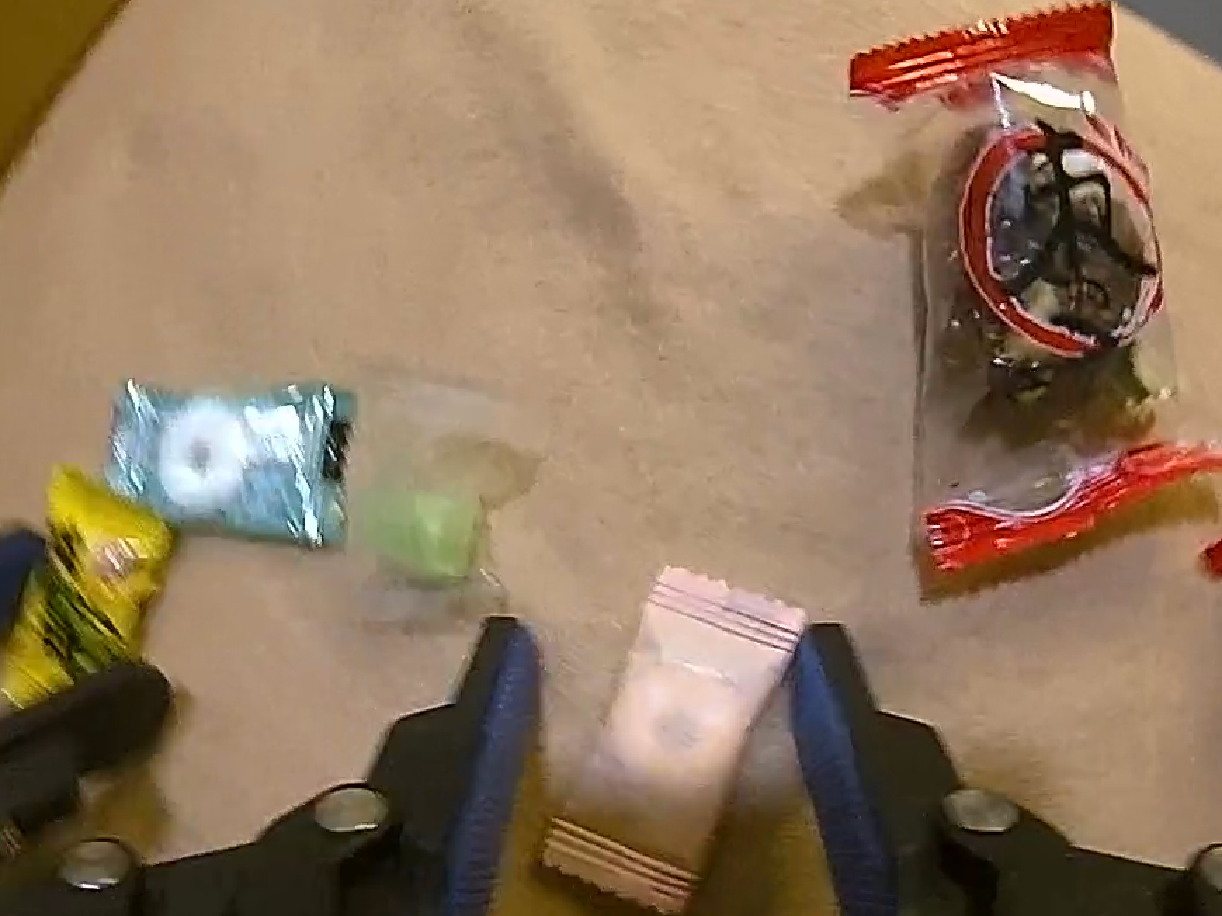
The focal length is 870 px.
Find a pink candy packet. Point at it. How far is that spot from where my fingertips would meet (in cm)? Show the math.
Where the fingertips would meet: pixel (662, 670), depth ≈ 12.9 cm
Pink candy packet: pixel (681, 736), depth ≈ 11.1 cm
Forward = object depth - fingertip depth = 11.1 - 12.9 = -1.8 cm
Right of the fingertips ≈ 0.2 cm
Down from the fingertips ≈ 0.5 cm
Distance = √(forward² + right² + down²) = √((-1.8)² + 0.2² + 0.5²) = 1.9 cm
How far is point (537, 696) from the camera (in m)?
0.11
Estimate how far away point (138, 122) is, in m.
0.15
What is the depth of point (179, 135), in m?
0.15
